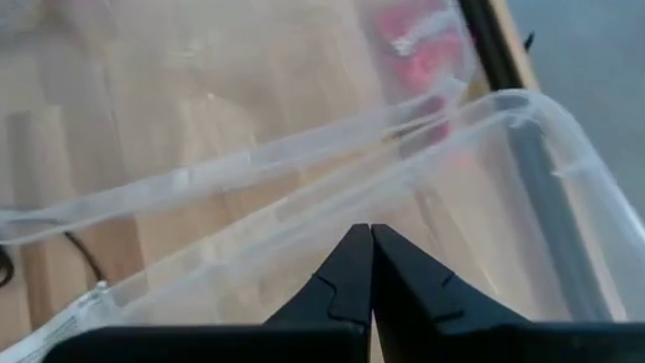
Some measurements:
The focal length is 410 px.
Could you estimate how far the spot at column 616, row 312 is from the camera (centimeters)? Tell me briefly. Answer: The spot at column 616, row 312 sits about 31.3 cm away.
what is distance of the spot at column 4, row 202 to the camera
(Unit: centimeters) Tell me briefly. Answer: 32.4 cm, roughly.
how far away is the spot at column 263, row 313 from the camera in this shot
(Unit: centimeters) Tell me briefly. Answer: I'd say 31.7 cm.
